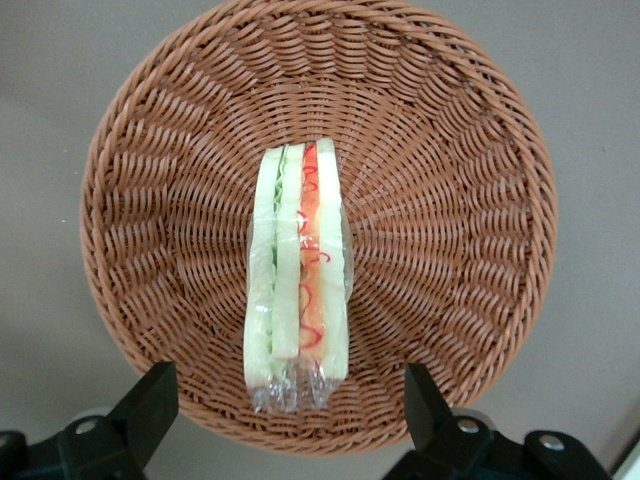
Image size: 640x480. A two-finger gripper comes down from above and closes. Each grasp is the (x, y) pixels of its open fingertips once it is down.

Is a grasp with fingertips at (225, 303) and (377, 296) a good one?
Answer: Yes

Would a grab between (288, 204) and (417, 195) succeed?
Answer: No

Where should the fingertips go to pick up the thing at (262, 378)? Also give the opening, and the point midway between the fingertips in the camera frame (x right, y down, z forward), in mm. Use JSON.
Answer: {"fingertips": [[227, 265], [364, 251]], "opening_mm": 72, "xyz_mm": [-14, 7, 203]}

